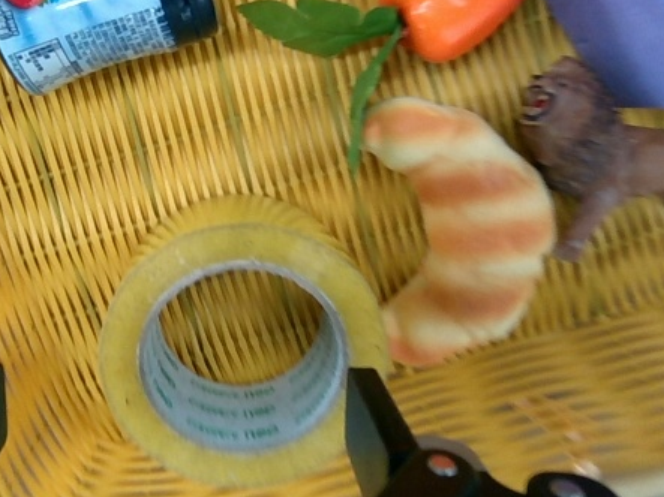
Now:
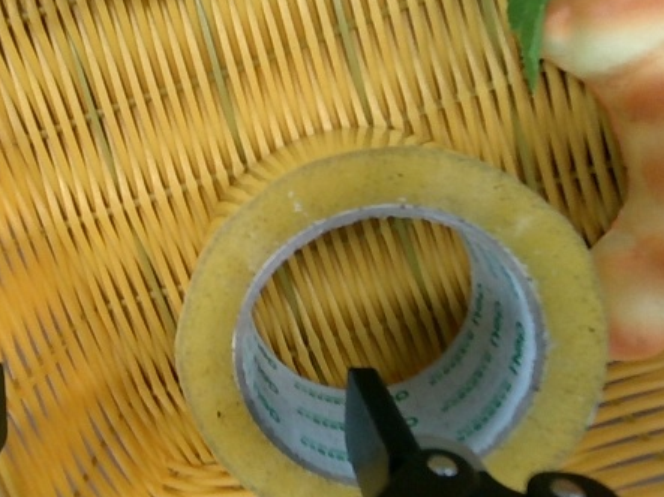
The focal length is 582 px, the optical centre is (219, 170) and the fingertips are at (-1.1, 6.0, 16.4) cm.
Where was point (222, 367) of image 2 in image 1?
[129, 368]
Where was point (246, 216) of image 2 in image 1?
[147, 266]
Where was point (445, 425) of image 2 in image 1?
[291, 412]
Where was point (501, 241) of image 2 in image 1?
[318, 288]
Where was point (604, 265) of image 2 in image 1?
[407, 299]
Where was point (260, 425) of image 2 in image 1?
[155, 409]
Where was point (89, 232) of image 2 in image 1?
[40, 264]
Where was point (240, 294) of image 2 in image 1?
[142, 318]
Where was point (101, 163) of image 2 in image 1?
[50, 212]
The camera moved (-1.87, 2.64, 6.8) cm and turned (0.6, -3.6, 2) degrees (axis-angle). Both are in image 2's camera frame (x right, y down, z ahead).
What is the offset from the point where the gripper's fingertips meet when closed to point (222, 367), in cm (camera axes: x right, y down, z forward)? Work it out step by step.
Same point in image 1: (129, 368)
Lens distortion: small
Corrected for the turn = (129, 368) rotated by (-0.6, 3.6, -2) degrees = (173, 376)
Shift in x = 173 - 222 = -49 px
Pixels from centre = 173 - 219 = -46 px
Depth = (focal length · move right - pixels from centre · move ahead) / shift = (582 · (-1.87) - (-46) · 6.8) / (-49) = (-1088.34 - (-312.8)) / (-49) = -775.54 / (-49) = 15.8 cm
Right of the camera = (x - centre x) · depth / focal length = (222 - 219) · 15.8 / 582 = 0.1 cm
Down from the camera = (y - centre y) · depth / focal length = (367 - 170) · 15.8 / 582 = 5.3 cm
From the fingertips = (right, down, depth) - fingertips = (0.1, 5.3, 15.8) - (-1.1, 6.0, 16.4) = (1.2, -0.7, -0.6) cm
Would the fingertips close on that exact spot? yes
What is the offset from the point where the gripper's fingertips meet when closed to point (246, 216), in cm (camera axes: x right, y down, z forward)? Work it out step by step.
Same point in image 1: (147, 266)
Lens distortion: small
Corrected for the turn = (147, 266) rotated by (-0.6, 3.6, -2) degrees = (187, 274)
Shift in x = 187 - 246 = -59 px
Pixels from centre = 187 - 219 = -32 px
Depth = (focal length · move right - pixels from centre · move ahead) / shift = (582 · (-1.87) - (-32) · 6.8) / (-59) = (-1088.34 - (-217.6)) / (-59) = -870.74 / (-59) = 14.8 cm
Right of the camera = (x - centre x) · depth / focal length = (246 - 219) · 14.8 / 582 = 0.7 cm
Down from the camera = (y - centre y) · depth / focal length = (216 - 170) · 14.8 / 582 = 1.2 cm
From the fingertips = (right, down, depth) - fingertips = (0.7, 1.2, 14.8) - (-1.1, 6.0, 16.4) = (1.8, -4.8, -1.6) cm
Would the fingertips close on that exact spot? no
